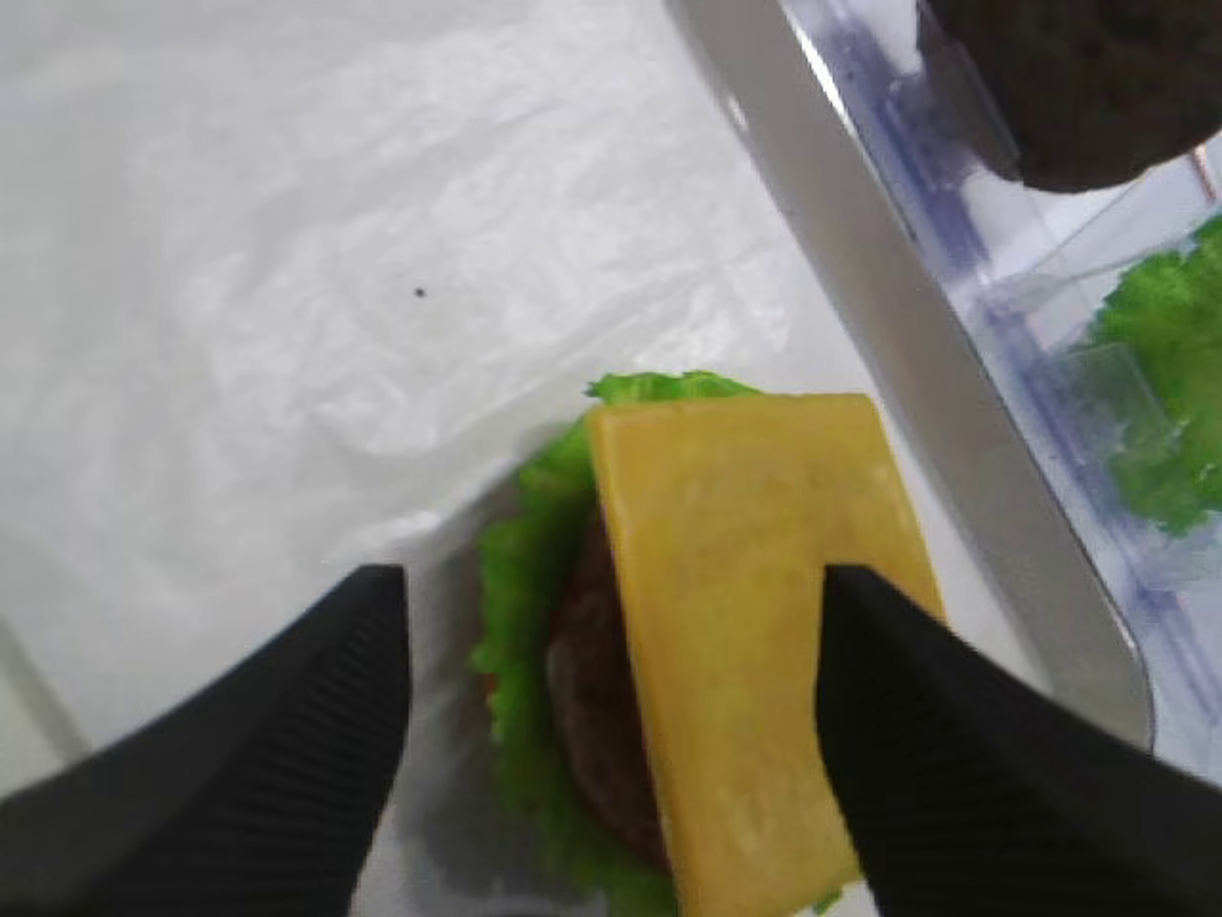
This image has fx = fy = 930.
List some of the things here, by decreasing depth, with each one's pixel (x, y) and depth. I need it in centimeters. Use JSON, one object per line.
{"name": "clear plastic container", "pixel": [1028, 274], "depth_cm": 29.8}
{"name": "green lettuce leaf", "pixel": [1167, 310], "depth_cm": 28.8}
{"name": "brown burger patty", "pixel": [1087, 92], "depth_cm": 26.4}
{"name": "green lettuce leaf", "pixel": [527, 560], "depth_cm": 17.8}
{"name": "yellow cheese slice", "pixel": [724, 518], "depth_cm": 17.4}
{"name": "brown burger patty", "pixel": [594, 703], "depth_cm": 16.0}

